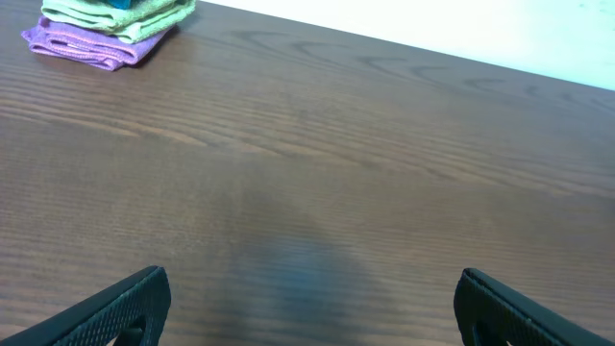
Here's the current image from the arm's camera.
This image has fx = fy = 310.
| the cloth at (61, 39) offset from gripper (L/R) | Left by 26.8 centimeters |
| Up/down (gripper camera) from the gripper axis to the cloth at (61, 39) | Up |
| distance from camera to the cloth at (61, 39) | 33.3 centimeters |
